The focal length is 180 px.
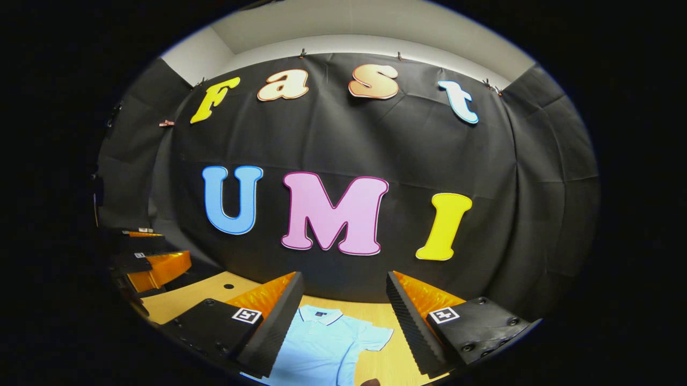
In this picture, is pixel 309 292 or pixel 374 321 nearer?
pixel 374 321

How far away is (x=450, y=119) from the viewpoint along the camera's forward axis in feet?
1.70

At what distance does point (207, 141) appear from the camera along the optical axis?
52.8 cm

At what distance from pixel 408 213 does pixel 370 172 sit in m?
0.20

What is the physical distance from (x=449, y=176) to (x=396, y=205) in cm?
23.6

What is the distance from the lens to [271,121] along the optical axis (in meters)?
0.55

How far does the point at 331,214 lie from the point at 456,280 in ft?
2.11

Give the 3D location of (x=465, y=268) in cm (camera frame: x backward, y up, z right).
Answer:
(-54.3, -34.7, 52.1)

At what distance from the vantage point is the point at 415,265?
563mm

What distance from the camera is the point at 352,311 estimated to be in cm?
56.5

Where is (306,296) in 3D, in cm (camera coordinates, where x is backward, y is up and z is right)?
(-64.1, -50.5, -16.8)

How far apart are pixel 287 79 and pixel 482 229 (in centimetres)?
110.8

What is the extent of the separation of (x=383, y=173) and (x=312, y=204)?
0.26 metres

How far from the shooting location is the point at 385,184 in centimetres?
54.5

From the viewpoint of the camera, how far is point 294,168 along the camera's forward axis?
554mm

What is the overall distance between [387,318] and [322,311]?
0.26 metres

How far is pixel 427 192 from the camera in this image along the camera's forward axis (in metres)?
0.54

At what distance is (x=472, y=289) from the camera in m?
0.54

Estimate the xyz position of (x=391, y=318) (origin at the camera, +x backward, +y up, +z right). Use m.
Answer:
(-0.500, -0.544, 0.188)
